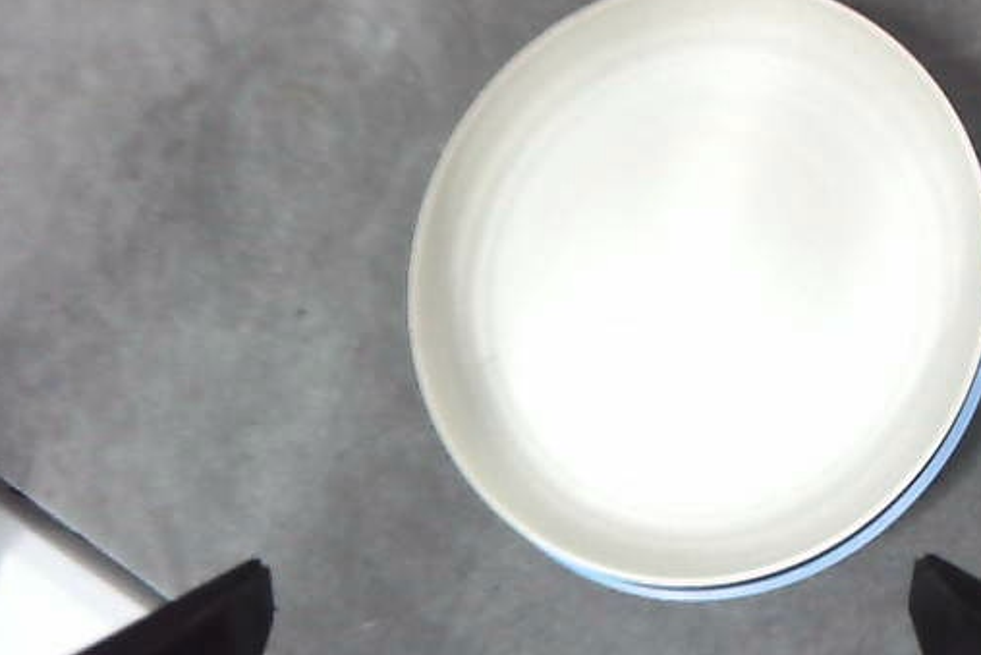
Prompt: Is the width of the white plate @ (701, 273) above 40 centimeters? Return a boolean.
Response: false

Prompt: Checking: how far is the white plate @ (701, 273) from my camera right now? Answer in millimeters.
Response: 319 millimeters

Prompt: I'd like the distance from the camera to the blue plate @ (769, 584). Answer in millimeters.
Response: 273 millimeters

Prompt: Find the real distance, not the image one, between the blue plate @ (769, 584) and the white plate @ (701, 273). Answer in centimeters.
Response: 11.4 centimeters

